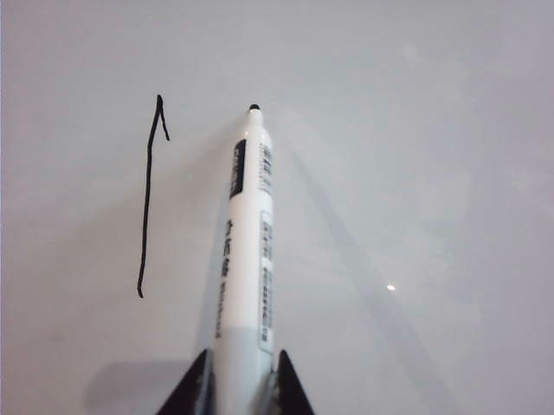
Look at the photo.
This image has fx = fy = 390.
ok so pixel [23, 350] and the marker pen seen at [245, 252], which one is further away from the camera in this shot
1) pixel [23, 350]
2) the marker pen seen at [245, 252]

1)

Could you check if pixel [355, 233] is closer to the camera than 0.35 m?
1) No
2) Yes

2)

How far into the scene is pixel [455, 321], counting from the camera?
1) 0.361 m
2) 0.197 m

2)

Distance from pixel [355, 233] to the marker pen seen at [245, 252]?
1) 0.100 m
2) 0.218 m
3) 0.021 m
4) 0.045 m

1)

